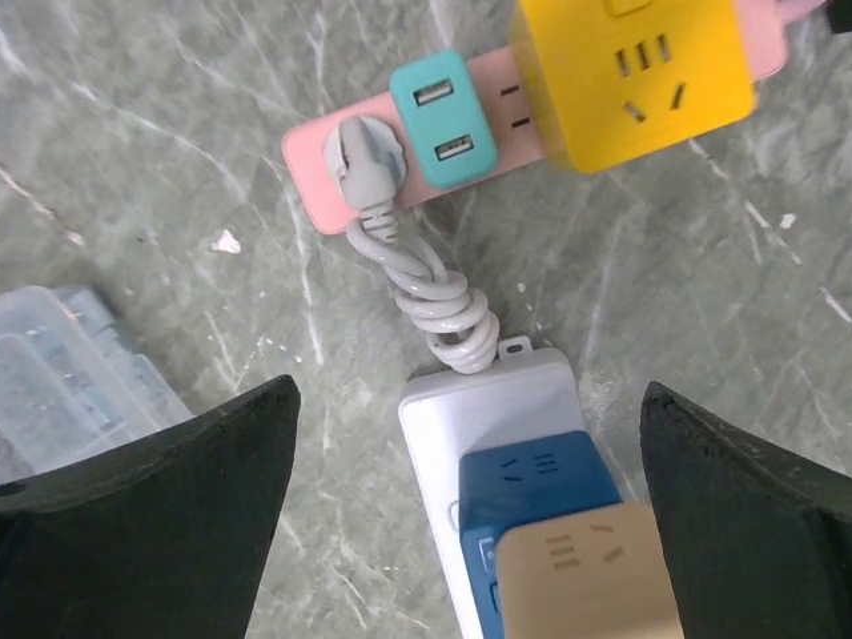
To get the yellow cube at (633, 67) over to the pink power strip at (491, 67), would it have to go right or left in the image?
=> left
Would moving right or moving left take the gripper away from the teal adapter?
=> right
Moving 200 mm along the pointing direction, do the gripper's fingertips overshoot the yellow cube at (633, 67)? Return a boolean.
=> true
